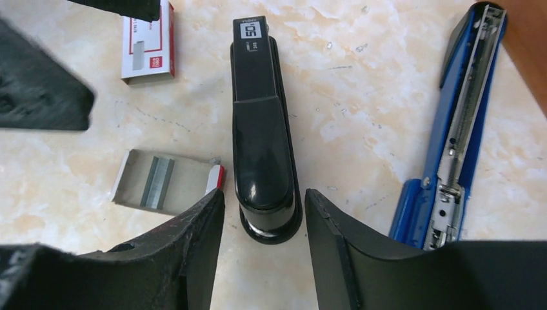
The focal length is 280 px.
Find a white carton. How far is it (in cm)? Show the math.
Location: (149, 39)
Endpoints: (123, 41), (173, 40)
Size in the image = √((173 - 123)² + (41 - 40)²) = 50 px
Physical size ≈ 4.0 cm
Depth = focal length · physical size / size in the image = 280 · 4.0 / 50 = 22.4 cm
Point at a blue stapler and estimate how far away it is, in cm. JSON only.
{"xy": [427, 221], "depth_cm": 15.5}
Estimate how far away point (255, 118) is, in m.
0.142
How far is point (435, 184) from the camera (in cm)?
16.2
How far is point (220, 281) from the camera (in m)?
0.180
